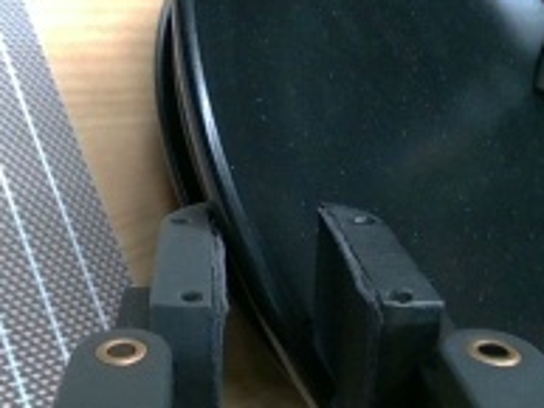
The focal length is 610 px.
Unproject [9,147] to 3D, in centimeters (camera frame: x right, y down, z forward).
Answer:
(-7.0, -1.5, 15.7)

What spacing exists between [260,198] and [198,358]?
64 millimetres

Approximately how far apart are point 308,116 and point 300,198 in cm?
2.9

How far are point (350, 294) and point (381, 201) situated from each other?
10.6 cm

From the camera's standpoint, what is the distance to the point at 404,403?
0.079 meters

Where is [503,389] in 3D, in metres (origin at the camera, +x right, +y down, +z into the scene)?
(0.023, 0.019, 0.064)

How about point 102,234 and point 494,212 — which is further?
point 494,212

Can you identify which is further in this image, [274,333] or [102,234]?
[102,234]

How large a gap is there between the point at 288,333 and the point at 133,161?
0.102m

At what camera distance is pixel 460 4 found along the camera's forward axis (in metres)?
0.235

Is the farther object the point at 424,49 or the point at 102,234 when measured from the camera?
the point at 424,49

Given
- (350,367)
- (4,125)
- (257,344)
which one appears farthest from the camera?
(257,344)

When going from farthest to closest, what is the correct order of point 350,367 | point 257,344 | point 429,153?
1. point 429,153
2. point 257,344
3. point 350,367

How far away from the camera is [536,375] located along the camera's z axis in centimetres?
6.7

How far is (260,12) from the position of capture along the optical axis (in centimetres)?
17.1

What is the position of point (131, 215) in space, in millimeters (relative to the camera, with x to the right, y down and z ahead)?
(-41, 3, 173)

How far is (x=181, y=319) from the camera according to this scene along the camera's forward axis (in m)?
0.076

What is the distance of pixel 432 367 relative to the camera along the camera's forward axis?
0.248 ft

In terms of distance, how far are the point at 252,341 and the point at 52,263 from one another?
2.55 inches

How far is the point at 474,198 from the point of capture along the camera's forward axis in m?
0.215

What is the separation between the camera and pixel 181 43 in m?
0.111

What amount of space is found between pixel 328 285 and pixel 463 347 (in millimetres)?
27

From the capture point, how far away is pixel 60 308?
147 mm
